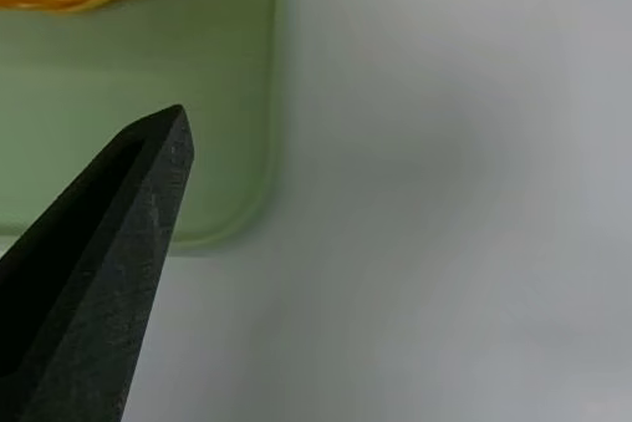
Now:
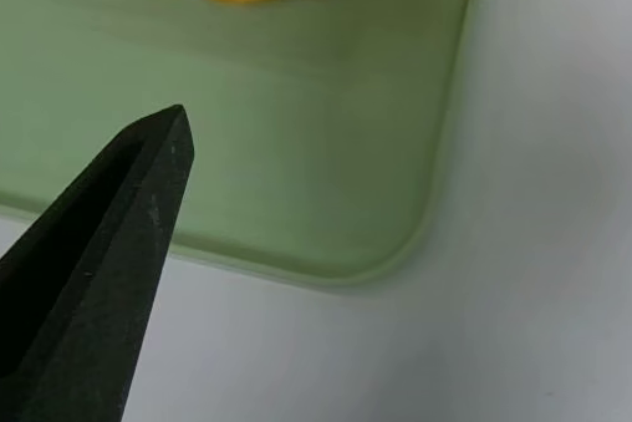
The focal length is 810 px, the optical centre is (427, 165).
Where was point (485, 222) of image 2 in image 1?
[321, 172]
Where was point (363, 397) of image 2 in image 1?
[240, 340]
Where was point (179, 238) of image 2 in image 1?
hidden
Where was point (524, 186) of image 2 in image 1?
[349, 136]
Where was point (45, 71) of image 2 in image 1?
out of view
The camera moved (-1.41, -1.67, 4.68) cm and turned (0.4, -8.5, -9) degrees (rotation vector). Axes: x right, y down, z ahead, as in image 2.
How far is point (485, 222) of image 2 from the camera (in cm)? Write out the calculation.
Match in image 1: (321, 172)
Lens distortion: small
With the camera's turn undone = (321, 172) rotated by (-0.4, 8.5, 9) degrees = (441, 170)
Disparity in y = 170 - 222 = -52 px
Pixels from centre = 170 - 165 = 5 px
Depth = (focal length * move down - pixels from centre * move ahead) / disparity = (810 * (-1.67) - 5 * 4.68) / (-52) = (-1352.7 - 23.4) / (-52) = -1376.1 / (-52) = 26.5 cm
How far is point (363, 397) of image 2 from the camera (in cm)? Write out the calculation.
Match in image 1: (240, 340)
Lens distortion: small
With the camera's turn undone = (240, 340) rotated by (-0.4, 8.5, 9) degrees = (338, 320)
Disparity in y = 320 - 397 = -77 px
Pixels from centre = 320 - 165 = 155 px
Depth = (focal length * move down - pixels from centre * move ahead) / disparity = (810 * (-1.67) - 155 * 4.68) / (-77) = (-1352.7 - 725.4) / (-77) = -2078.1 / (-77) = 27.0 cm
